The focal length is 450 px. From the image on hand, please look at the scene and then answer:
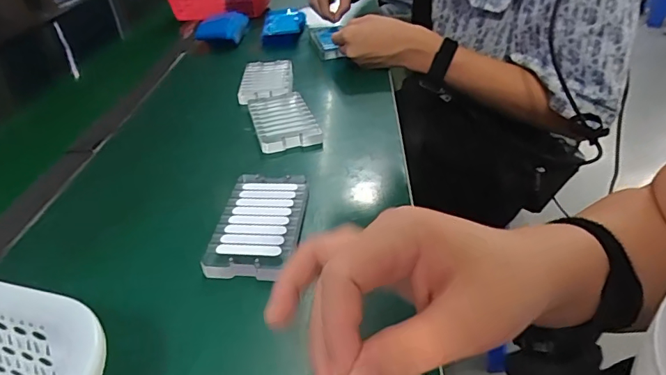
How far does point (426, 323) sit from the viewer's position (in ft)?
0.64

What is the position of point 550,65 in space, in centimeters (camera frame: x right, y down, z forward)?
(26.2, -14.8, 56.1)

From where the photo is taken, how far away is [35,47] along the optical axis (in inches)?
54.74

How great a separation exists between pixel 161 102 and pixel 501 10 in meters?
0.45

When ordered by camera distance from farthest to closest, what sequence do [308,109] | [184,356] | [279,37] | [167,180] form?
[279,37] → [308,109] → [167,180] → [184,356]

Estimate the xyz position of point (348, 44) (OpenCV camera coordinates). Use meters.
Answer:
(0.020, -0.193, 0.611)

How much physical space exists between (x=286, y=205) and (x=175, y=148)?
178 millimetres

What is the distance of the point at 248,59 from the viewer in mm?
690

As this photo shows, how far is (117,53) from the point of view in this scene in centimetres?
140.3

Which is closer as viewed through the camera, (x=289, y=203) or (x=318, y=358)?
(x=318, y=358)

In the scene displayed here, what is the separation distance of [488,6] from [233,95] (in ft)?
1.15

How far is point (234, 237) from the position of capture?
355 millimetres

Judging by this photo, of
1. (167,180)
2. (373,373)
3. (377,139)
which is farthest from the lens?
(377,139)

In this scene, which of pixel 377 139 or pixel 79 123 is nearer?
pixel 377 139

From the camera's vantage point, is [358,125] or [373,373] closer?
[373,373]

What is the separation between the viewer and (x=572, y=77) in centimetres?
54.8

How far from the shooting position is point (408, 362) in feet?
0.62

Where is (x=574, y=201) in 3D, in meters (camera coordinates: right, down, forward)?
(0.426, 0.025, 0.832)

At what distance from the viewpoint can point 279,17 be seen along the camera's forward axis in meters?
0.81

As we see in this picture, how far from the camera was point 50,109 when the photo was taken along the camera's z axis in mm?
1180

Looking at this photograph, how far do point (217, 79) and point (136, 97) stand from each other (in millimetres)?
116

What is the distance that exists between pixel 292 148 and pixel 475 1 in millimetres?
318

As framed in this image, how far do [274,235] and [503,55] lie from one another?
440 millimetres
